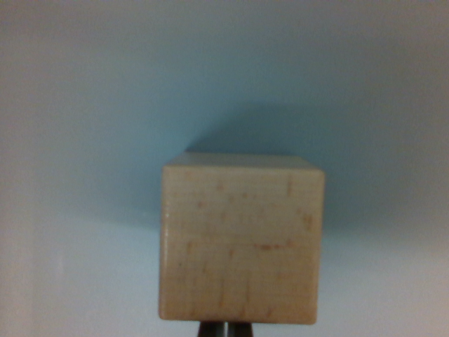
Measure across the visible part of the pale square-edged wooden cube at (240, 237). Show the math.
Real size ≈ 4.4 cm
Edges: (160, 235), (320, 240)
Apparent size = √((320 - 160)² + (240 - 235)²) = 160 px
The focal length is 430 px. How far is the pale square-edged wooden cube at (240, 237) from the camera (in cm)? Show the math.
Depth = focal length · real size / apparent size = 430 · 4.4 / 160 = 11.8 cm
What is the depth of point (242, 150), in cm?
15.8
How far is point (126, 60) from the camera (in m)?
0.154
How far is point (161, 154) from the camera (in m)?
0.159
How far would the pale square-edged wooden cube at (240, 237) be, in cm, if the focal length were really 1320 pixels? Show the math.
Depth = focal length · real size / apparent size = 1320 · 4.4 / 160 = 36.3 cm
